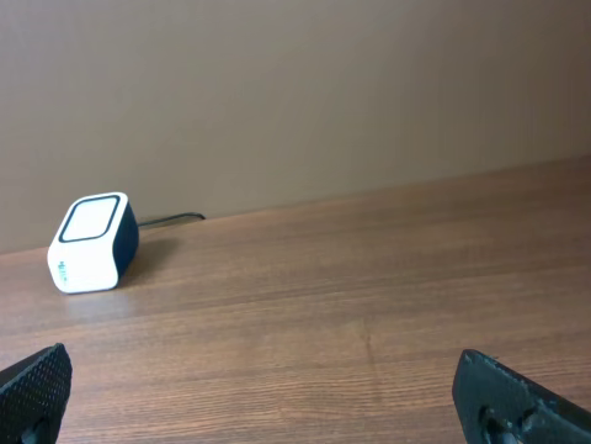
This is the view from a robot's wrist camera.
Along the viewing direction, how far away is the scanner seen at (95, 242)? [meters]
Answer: It's 0.473 m away.
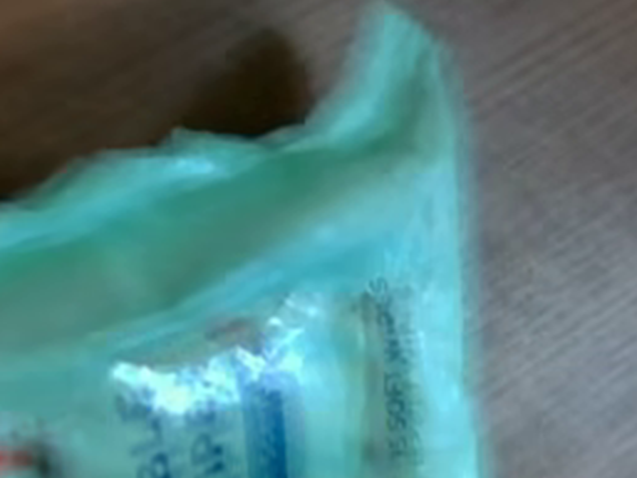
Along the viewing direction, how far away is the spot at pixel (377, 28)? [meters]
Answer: It's 0.115 m away.
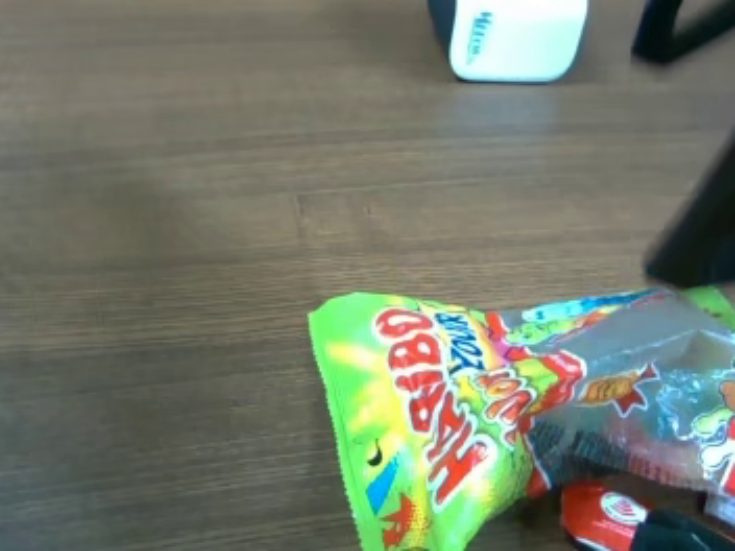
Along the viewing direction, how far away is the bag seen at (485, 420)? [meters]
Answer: It's 0.220 m away.
